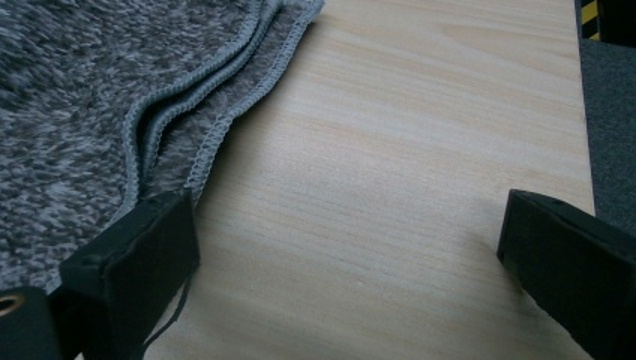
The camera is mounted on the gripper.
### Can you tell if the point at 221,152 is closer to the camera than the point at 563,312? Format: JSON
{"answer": false}

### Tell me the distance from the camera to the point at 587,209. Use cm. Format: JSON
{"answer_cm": 9.9}

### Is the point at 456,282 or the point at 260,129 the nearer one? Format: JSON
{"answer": "point at 456,282"}

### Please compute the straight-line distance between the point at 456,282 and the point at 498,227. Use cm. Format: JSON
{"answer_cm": 2.4}

